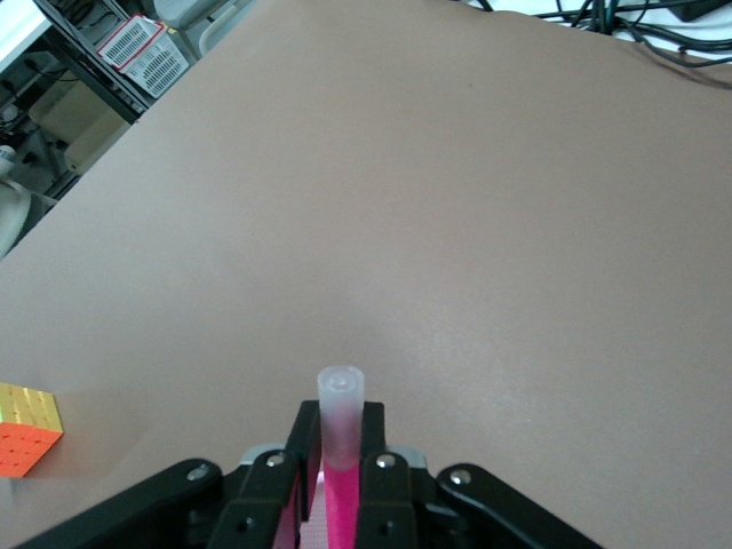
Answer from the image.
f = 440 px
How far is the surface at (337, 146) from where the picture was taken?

approximately 17.8 inches

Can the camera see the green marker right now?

no

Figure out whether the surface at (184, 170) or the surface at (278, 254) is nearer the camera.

the surface at (278, 254)

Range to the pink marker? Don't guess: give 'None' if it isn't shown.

approximately 6.1 inches

